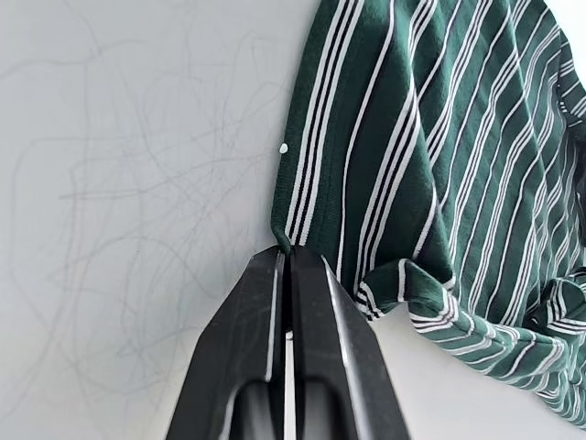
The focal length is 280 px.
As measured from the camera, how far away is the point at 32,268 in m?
0.063

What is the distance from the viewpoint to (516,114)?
17.8 centimetres

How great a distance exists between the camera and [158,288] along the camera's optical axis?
0.253 ft

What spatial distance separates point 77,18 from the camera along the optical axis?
6.6 cm

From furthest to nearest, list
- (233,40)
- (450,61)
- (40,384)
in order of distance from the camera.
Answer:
(450,61), (233,40), (40,384)

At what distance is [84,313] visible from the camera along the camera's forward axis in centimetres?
6.8

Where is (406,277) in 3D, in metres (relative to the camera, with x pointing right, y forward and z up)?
(0.041, 0.100, -0.015)

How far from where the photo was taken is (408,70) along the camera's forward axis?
0.105 m

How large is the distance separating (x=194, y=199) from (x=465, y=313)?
11.5 centimetres

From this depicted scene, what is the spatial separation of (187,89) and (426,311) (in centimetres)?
10.9

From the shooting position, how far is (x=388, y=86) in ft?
0.339

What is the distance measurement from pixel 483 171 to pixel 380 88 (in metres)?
0.098

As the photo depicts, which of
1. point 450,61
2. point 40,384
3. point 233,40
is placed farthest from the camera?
point 450,61

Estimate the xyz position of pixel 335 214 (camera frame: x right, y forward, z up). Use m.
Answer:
(0.016, 0.104, 0.008)

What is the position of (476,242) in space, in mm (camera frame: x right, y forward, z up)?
(105, 158, -4)

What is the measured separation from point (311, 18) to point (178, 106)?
0.194 feet

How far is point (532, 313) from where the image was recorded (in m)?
0.199

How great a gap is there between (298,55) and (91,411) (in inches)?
4.75

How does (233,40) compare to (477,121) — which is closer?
(233,40)

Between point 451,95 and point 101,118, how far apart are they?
0.484 ft

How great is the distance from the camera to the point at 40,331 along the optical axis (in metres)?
0.064

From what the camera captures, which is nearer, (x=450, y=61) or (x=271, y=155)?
(x=271, y=155)

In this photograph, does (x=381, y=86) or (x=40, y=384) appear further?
(x=381, y=86)
